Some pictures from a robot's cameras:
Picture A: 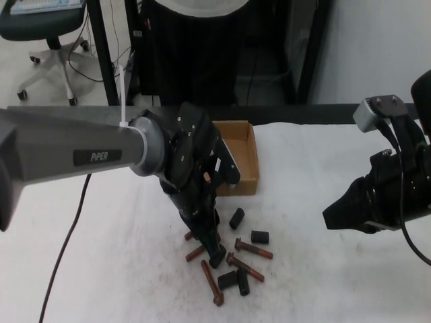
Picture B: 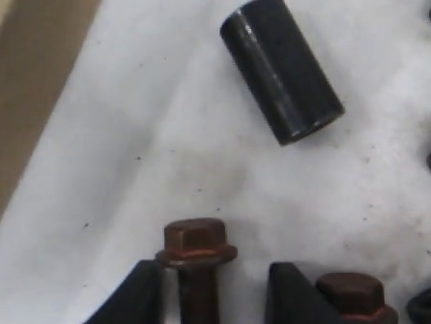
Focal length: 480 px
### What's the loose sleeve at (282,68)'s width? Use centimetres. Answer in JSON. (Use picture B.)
{"result_cm": 1.6}

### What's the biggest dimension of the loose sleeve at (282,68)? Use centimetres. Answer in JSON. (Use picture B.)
{"result_cm": 3.5}

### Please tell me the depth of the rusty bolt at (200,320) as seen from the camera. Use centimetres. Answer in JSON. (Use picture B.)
{"result_cm": 11.3}

